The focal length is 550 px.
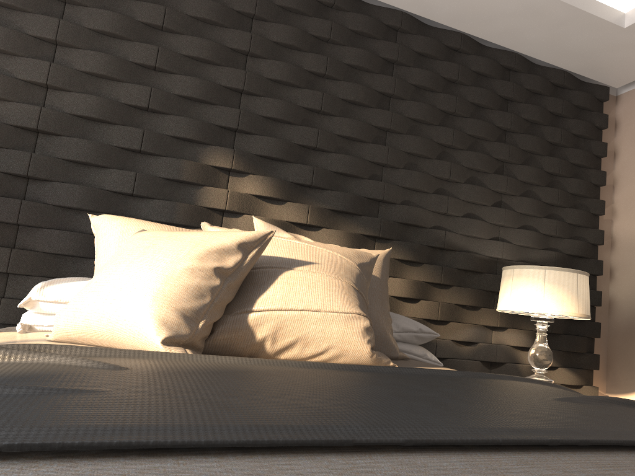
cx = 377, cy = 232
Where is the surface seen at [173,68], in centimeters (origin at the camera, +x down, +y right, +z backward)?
(-76, -94, -253)

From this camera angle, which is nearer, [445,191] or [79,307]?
[79,307]

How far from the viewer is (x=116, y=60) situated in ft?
7.92

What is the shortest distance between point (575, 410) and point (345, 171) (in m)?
1.95

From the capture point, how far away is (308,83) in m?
2.82

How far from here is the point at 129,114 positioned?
8.01 ft

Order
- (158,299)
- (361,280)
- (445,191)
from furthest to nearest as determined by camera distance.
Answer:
1. (445,191)
2. (361,280)
3. (158,299)

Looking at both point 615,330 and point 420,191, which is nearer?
point 420,191

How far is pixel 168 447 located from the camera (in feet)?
1.99

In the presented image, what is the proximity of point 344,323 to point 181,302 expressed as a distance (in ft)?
1.54

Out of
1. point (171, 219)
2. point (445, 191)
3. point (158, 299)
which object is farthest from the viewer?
point (445, 191)

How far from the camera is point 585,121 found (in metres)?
3.58

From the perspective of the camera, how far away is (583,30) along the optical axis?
3091 millimetres

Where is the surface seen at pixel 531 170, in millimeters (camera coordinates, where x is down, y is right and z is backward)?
(-384, 944, -3350)

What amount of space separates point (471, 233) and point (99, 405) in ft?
8.51

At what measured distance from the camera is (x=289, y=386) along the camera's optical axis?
959 mm

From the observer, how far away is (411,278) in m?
2.96

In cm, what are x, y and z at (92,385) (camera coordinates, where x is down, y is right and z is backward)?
(22, -42, -80)

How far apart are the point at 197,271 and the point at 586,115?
119 inches

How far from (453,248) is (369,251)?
92 centimetres

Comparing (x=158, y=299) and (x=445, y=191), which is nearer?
(x=158, y=299)

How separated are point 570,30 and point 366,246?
67.0 inches

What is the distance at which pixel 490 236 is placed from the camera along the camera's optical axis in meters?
3.21
